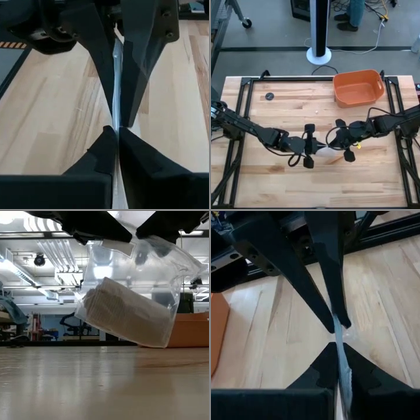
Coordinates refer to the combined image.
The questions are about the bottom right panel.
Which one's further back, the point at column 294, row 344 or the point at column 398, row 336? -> The point at column 294, row 344.
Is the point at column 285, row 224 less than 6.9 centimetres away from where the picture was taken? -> Nope.
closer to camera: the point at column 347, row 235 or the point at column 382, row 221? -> The point at column 347, row 235.
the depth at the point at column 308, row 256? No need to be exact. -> 50 centimetres.
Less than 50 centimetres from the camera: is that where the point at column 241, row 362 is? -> Yep.
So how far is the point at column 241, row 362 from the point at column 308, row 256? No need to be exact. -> 31 centimetres.
